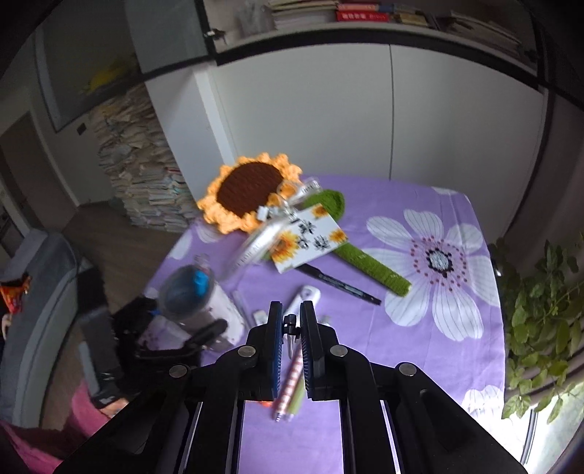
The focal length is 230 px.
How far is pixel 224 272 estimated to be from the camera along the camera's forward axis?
353 mm

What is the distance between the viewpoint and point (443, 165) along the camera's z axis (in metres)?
0.544

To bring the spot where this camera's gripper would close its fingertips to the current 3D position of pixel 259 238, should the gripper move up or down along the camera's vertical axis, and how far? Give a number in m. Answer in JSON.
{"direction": "up", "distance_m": 0.052}

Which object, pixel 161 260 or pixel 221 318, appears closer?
pixel 221 318

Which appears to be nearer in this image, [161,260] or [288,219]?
[288,219]

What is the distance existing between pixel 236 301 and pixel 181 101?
0.672 m

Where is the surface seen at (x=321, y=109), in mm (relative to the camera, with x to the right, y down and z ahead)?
(88, -403, 553)

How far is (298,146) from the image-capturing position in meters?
0.673

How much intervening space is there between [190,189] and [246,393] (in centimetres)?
96.0

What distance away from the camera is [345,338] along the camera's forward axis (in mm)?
254

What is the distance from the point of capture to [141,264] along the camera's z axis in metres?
1.201

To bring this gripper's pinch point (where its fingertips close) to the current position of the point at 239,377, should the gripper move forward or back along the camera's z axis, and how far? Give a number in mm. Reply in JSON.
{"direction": "back", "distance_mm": 64}

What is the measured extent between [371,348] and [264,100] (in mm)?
685

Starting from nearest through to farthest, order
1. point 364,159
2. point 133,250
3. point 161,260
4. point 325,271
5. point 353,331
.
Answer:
point 353,331, point 325,271, point 364,159, point 161,260, point 133,250

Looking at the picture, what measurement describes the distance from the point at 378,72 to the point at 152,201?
4.396 feet

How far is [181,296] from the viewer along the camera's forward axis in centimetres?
23.2

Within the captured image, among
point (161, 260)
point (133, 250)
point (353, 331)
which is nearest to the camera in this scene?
point (353, 331)

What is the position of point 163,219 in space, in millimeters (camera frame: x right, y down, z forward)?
(-828, -196, 1296)

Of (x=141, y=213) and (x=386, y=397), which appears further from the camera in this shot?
(x=141, y=213)

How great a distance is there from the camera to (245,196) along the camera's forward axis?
382mm

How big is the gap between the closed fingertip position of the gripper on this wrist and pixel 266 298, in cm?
18.8

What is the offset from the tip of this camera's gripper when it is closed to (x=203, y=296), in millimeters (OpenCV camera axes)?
(-86, 10, 78)

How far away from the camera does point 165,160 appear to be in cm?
90.5

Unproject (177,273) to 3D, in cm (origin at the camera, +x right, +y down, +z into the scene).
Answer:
(-12.8, 2.7, 23.4)

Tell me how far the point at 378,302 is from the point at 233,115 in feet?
2.293

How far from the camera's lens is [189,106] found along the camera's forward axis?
57.1 centimetres

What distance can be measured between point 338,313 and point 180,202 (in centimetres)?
111.3
